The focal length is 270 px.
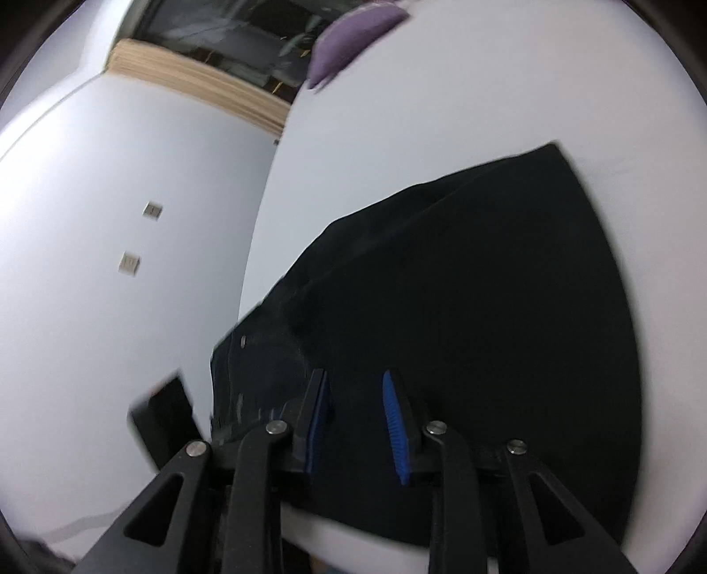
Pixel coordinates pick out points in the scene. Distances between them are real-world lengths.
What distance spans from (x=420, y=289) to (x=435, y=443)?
112mm

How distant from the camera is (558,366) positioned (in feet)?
0.34

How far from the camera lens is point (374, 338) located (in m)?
0.19

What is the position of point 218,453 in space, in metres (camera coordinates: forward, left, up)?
(0.072, 0.044, -0.049)

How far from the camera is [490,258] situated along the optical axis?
0.471 ft

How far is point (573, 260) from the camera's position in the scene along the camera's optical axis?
10.9 centimetres

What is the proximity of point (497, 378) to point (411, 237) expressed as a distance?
10.9 cm

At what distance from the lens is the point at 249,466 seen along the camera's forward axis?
0.06 meters

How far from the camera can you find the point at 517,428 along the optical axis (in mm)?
107

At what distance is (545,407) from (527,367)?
0.077ft

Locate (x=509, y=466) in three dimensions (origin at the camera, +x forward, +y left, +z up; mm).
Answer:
(61, -47, -48)

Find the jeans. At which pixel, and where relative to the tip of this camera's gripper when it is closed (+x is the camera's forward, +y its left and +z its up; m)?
(486,274), offset (0.015, -0.075, 0.054)

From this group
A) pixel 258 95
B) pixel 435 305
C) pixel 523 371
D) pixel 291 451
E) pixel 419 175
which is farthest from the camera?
pixel 258 95

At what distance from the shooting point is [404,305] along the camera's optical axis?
0.588 ft

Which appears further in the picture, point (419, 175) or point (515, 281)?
point (419, 175)

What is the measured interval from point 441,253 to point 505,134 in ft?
0.45

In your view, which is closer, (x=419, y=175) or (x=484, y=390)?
(x=484, y=390)

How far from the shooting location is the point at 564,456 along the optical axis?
0.09 metres

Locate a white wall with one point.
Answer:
(110, 220)
